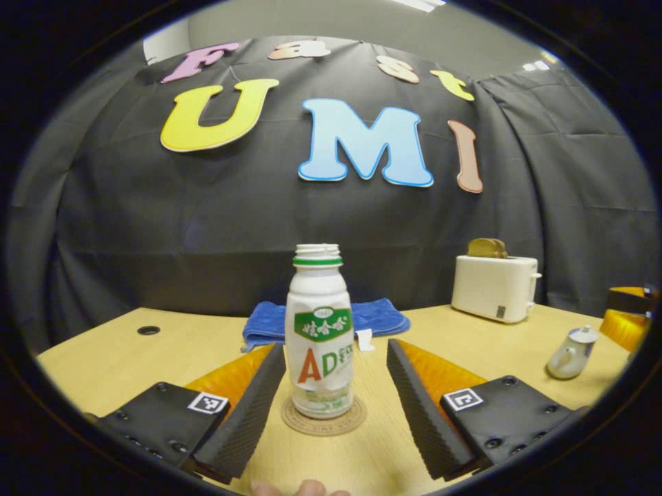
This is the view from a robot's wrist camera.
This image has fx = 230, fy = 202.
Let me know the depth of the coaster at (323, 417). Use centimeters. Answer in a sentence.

From where the picture was taken, the coaster at (323, 417) is about 16.3 centimeters away.

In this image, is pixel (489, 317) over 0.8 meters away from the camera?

No.

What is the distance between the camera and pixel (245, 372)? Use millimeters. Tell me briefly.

In camera coordinates, pixel (245, 372) has a depth of 97 millimeters.

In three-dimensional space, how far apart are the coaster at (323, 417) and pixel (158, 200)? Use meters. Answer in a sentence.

The distance from the coaster at (323, 417) to pixel (158, 200) is 0.586 meters.

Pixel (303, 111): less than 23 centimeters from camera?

No.

